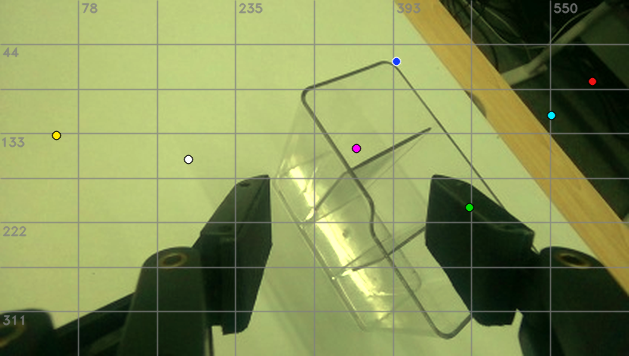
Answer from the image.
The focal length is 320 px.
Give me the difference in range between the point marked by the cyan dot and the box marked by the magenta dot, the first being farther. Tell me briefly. Estimated 1268 mm.
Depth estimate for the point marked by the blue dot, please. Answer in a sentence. It's roughly 326 mm from the lens.
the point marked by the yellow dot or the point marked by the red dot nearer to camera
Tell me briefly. The point marked by the yellow dot, it seems.
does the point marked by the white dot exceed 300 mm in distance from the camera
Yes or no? No
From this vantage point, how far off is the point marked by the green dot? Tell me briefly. 80 mm or so.
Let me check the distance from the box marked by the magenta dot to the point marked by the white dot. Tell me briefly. approx 118 mm
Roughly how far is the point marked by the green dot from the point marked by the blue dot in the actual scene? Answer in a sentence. The distance is about 280 mm.
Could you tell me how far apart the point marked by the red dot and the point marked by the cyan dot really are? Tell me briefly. Straight line: 397 mm.
